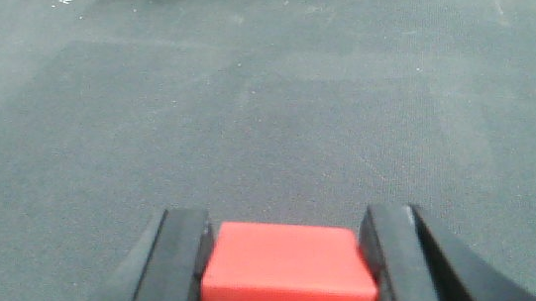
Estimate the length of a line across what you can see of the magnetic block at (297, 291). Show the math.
True span: about 3.2 cm
Endpoints: (202, 291), (376, 291)
Apparent span = 376 - 202 = 174 px
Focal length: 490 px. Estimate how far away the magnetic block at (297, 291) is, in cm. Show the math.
Distance = focal length * true span / apparent span = 490 * 3.2 / 174 = 9.0 cm
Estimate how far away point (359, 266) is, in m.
0.10
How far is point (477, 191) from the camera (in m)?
0.47
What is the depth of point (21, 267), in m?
0.42
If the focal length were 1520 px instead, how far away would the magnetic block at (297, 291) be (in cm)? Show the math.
Distance = focal length * true span / apparent span = 1520 * 3.2 / 174 = 28.0 cm
